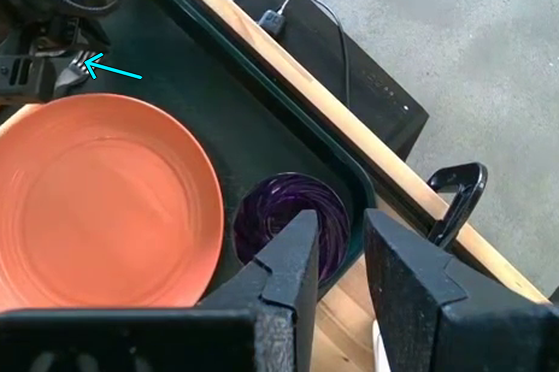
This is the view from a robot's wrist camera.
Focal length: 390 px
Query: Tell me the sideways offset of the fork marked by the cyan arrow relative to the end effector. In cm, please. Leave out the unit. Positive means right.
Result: -25.0
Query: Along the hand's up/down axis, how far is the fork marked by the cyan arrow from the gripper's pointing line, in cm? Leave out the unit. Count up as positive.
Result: 0.6
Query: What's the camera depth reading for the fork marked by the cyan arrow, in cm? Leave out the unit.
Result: 41.6
